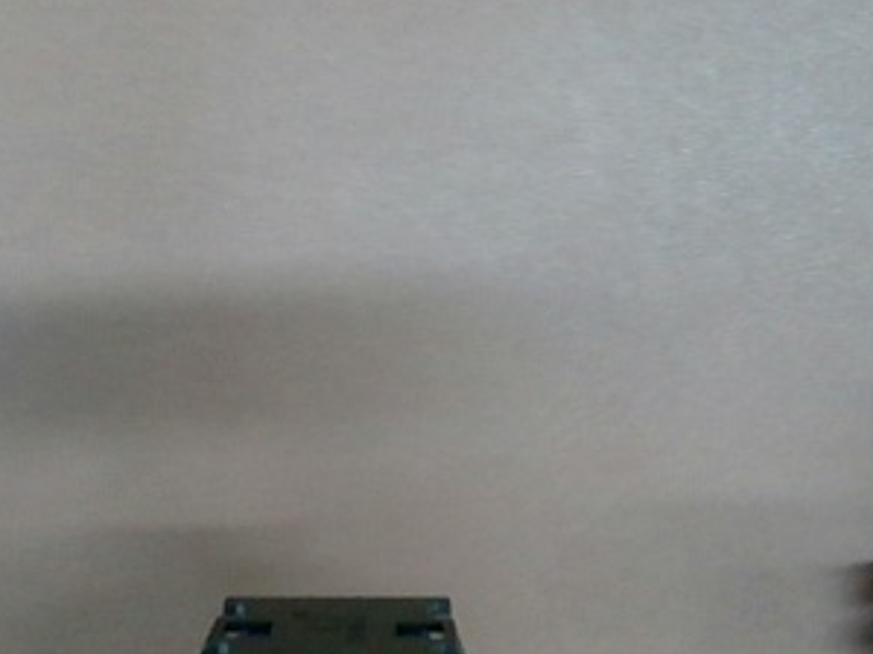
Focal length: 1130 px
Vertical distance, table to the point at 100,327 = 0.000 m.
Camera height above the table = 0.238 m.
